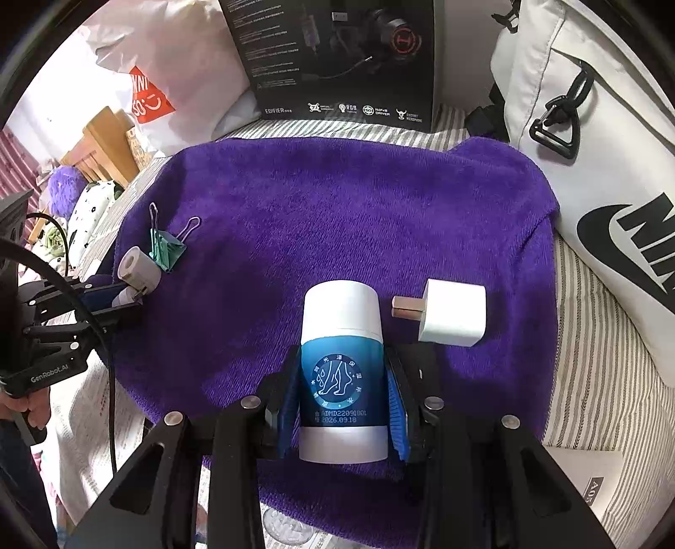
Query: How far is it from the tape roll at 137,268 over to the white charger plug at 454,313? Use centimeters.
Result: Around 21.4 cm.
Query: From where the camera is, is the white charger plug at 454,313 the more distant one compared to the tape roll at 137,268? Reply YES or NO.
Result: NO.
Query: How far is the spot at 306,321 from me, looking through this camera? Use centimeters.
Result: Around 10.9 cm.
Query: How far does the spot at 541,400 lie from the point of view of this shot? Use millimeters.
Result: Around 77 mm.
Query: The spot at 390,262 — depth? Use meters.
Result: Around 0.151 m.
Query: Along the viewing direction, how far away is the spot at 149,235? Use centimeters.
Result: Around 19.4 cm.
